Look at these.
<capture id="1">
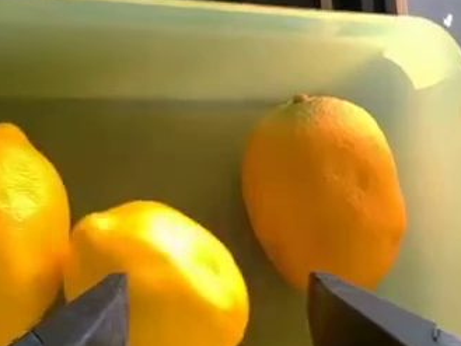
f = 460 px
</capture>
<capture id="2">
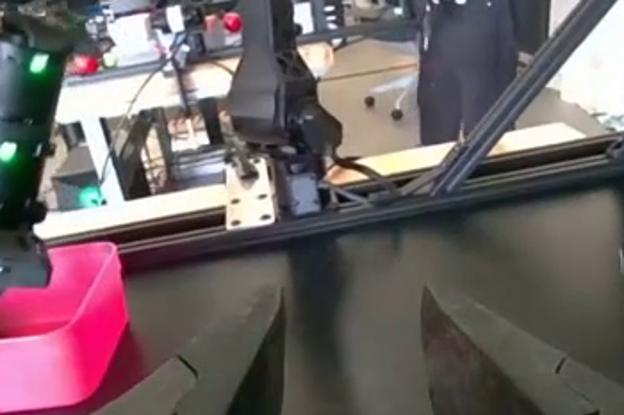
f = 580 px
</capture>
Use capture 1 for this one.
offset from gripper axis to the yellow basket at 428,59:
Right: 7.2 centimetres; up: 5.1 centimetres
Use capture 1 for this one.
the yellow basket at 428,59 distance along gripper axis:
6.6 centimetres
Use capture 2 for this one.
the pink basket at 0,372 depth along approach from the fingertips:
22.8 centimetres
